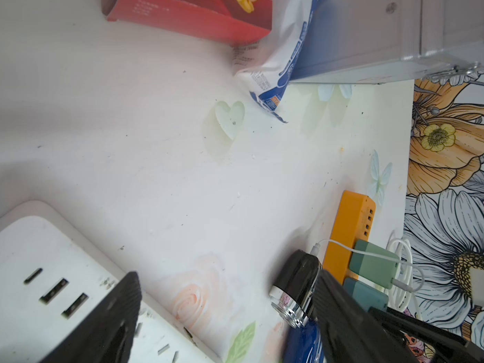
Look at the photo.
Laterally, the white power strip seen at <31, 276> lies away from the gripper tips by 96 millimeters left.
